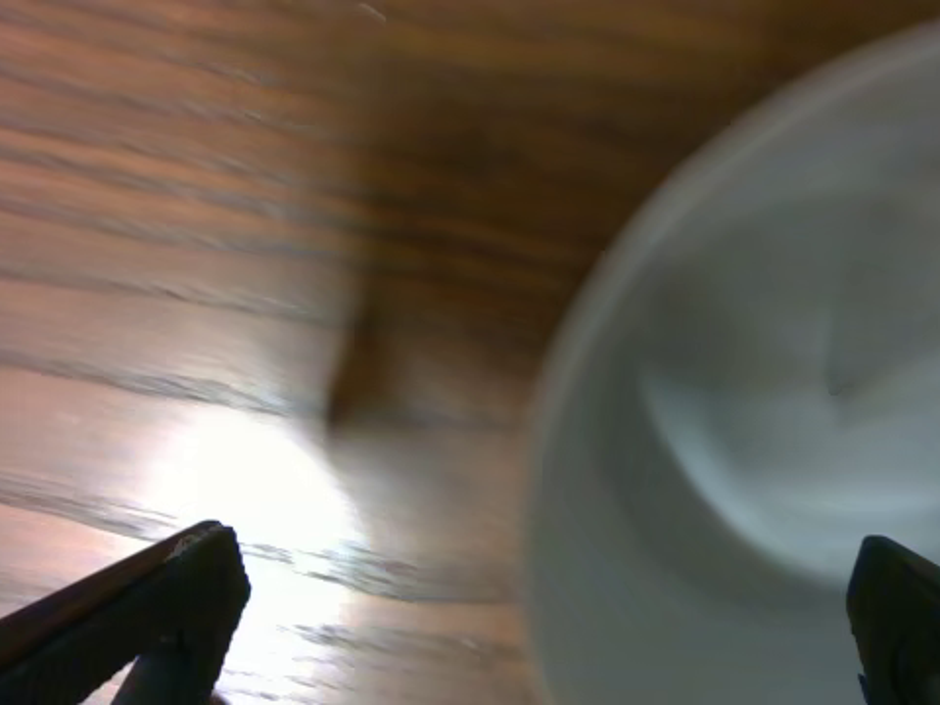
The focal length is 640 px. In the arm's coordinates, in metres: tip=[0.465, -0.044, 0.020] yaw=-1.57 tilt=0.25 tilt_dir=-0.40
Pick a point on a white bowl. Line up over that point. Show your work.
White bowl: pixel (862, 351)
Spot straight below the gripper: (521, 497)
Gap right in the picture: about 0.066 m
Gap up in the picture: about 0.029 m
Picture right, in the arm's axes = (cos(yaw), sin(yaw)) = (cos(-1.57), sin(-1.57)) = (0.001, -1.000)
Picture up, in the arm's axes = (-sin(yaw), cos(yaw)) = (1.000, 0.001)
Move = gap right * picture right + gap up * picture up = 0.066 * (0.001, -1.000) + 0.029 * (1.000, 0.001) = (0.029, -0.066) m
New position = tip + move = (0.465, -0.044) + (0.029, -0.066) = (0.494, -0.110) m
Distance to move = sqrt(0.029^2 + (-0.066)^2) = 0.072 m
Lined up already (within 0.02 m)? 0.072 >= 0.02, so no
